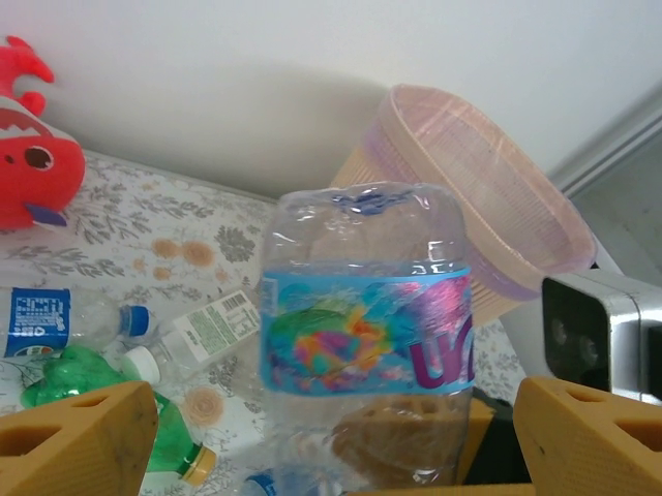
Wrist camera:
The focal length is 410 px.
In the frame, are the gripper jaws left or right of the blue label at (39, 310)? right
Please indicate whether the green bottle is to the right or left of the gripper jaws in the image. left
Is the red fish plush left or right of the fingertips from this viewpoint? left
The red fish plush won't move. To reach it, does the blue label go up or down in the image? up
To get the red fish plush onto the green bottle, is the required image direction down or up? down
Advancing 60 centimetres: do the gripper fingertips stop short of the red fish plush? no
